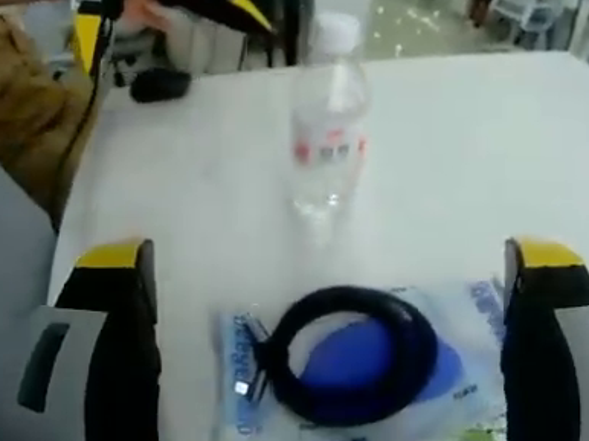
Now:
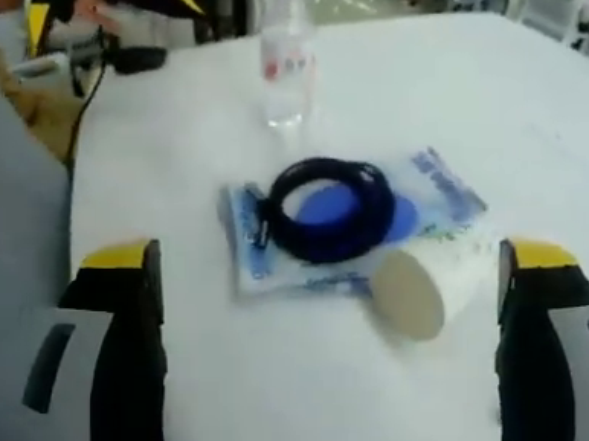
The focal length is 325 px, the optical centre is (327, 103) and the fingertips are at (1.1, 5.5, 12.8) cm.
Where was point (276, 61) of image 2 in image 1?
[310, 145]
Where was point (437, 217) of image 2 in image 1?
[482, 375]
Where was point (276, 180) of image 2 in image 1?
[287, 312]
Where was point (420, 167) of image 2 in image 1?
[478, 299]
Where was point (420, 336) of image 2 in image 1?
out of view
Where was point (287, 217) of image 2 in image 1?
[291, 372]
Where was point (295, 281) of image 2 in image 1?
out of view
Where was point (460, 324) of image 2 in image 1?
out of view
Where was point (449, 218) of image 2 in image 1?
[495, 377]
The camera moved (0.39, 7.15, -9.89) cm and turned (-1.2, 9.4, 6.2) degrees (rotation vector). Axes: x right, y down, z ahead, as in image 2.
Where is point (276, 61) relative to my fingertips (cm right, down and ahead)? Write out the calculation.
Same point in image 1: (310, 145)
Lens distortion: small
Corrected for the turn = (310, 145) rotated by (1.2, -9.4, -6.2) degrees = (260, 143)
Shift in y = 143 - 61 = 82 px
Pixels from centre = 143 - 103 = 40 px
Depth = (focal length * move down - pixels from centre * move ahead) / shift = (325 * 7.15 - 40 * (-9.89)) / 82 = (2323.75 - (-395.6)) / 82 = 2719.35 / 82 = 33.2 cm
Right of the camera = (x - centre x) * depth / focal length = (276 - 327) * 33.2 / 325 = -5.2 cm
Down from the camera = (y - centre y) * depth / focal length = (61 - 103) * 33.2 / 325 = -4.3 cm
Offset = (right, down, depth) - fingertips = (-5.2, -4.3, 33.2) - (1.1, 5.5, 12.8) = (-6.3, -9.8, 20.4) cm
Between the fingers? no
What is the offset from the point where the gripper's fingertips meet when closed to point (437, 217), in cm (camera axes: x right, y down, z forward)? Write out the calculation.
Same point in image 1: (482, 375)
Lens distortion: too large to triangulate
Depth ~ 26.4 cm
Right of the camera ~ 9.7 cm
Down from the camera ~ 10.1 cm
Offset = (right, down, depth) - fingertips = (9.7, 10.1, 26.4) - (1.1, 5.5, 12.8) = (8.6, 4.6, 13.6) cm
Between the fingers? no
